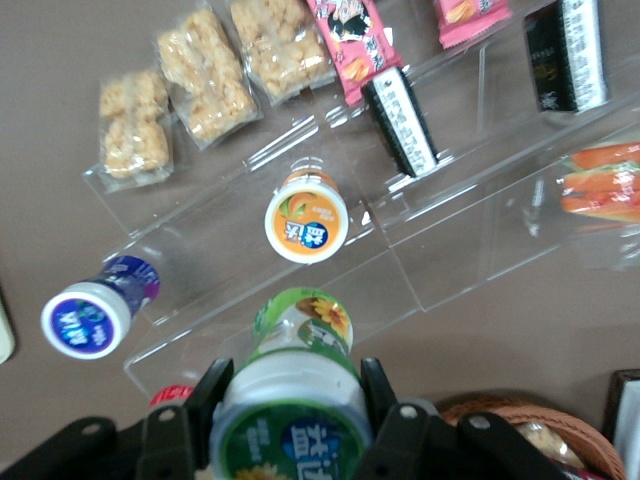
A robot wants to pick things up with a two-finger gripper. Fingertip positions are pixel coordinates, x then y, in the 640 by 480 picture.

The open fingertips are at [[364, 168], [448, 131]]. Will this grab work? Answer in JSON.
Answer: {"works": true}

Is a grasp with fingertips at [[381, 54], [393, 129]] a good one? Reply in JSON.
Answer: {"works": false, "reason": "finger_hits_object"}

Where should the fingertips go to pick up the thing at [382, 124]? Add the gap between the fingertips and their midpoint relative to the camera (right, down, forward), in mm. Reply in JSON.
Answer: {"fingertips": [[365, 141], [428, 108]], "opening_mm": 53, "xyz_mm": [54, -87, 289]}

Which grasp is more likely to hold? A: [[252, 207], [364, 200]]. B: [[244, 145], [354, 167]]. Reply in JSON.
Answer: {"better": "A", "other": "slips"}

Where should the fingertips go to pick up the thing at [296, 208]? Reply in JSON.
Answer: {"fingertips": [[256, 204], [359, 223]]}

